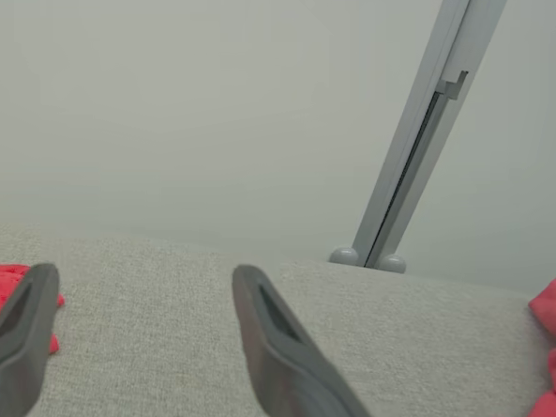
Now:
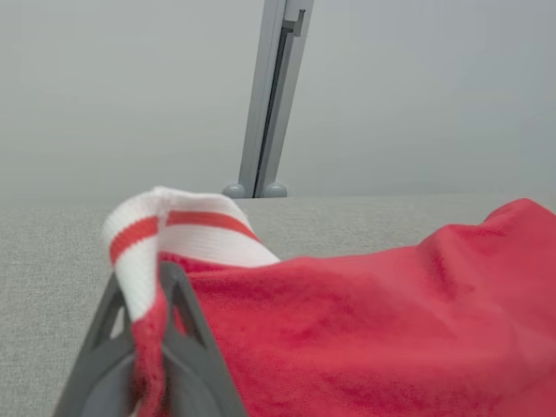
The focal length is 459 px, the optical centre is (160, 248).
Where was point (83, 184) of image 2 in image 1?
[183, 218]
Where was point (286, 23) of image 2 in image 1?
[442, 84]
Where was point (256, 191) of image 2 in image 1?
[369, 260]
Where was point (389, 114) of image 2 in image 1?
[542, 201]
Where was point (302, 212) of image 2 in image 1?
[456, 301]
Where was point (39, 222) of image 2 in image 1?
[150, 254]
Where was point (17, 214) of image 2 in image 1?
[126, 241]
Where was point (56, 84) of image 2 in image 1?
[179, 112]
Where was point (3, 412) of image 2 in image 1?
out of view
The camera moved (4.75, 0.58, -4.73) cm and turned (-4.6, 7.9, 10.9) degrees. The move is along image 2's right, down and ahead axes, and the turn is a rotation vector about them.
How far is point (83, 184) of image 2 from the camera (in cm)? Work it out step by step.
In image 1: (183, 218)
Lens distortion: small
With the camera's turn undone = (183, 218) rotated by (4.6, -7.9, -10.9) degrees = (110, 183)
Parallax in x = 110 - 83 = 27 px
Pixels from centre = 110 - 160 = -50 px
Depth = (focal length * move right - pixels from centre * move ahead) / parallax = (459 * 4.75 - (-50) * (-4.73)) / 27 = (2180.25 - 236.5) / 27 = 1943.75 / 27 = 72.0 cm
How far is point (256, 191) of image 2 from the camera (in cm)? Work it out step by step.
In image 1: (369, 260)
Lens distortion: small
With the camera's turn undone = (369, 260) rotated by (4.6, -7.9, -10.9) degrees = (293, 191)
Parallax in x = 293 - 256 = 37 px
Pixels from centre = 293 - 160 = 133 px
Depth = (focal length * move right - pixels from centre * move ahead) / parallax = (459 * 4.75 - 133 * (-4.73)) / 37 = (2180.25 - (-629.09)) / 37 = 2809.34 / 37 = 75.9 cm
